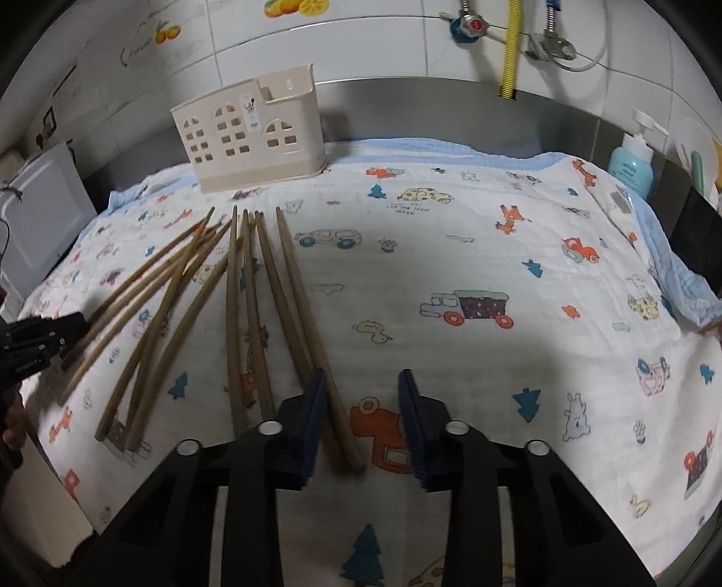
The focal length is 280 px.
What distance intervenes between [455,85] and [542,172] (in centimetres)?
17.6

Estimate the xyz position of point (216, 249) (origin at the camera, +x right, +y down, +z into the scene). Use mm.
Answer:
(-134, -54, 231)

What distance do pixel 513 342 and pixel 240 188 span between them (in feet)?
1.16

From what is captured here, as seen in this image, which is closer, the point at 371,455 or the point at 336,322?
the point at 371,455

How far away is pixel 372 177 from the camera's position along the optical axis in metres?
0.29

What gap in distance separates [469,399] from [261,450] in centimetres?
10.0

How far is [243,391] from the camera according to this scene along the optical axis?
13.7cm

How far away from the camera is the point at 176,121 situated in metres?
0.25

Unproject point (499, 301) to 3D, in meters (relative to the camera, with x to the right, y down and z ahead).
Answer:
(0.088, -0.004, 0.161)

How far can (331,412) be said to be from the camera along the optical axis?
12.4 cm

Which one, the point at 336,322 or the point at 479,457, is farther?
the point at 336,322

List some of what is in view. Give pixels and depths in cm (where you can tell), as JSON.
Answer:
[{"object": "blue pump bottle", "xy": [631, 165]}, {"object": "chopstick", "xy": [312, 334], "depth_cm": 15.4}]

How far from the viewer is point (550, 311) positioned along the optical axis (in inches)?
5.93

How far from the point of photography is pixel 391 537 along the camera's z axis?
0.280 feet

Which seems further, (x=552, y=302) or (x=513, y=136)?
(x=513, y=136)

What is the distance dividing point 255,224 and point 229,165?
13.9 centimetres

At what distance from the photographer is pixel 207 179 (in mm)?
320

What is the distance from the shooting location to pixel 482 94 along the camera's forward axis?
28.8cm
